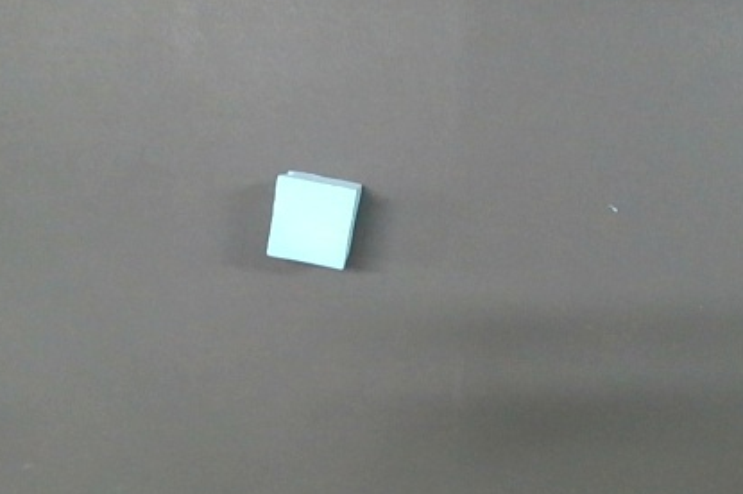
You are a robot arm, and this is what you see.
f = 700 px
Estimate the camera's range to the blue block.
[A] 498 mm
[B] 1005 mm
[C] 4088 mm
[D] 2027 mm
A
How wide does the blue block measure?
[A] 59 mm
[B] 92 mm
A
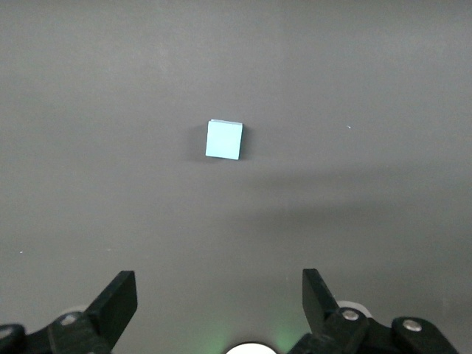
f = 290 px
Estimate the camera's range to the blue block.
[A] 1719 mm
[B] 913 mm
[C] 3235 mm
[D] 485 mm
D
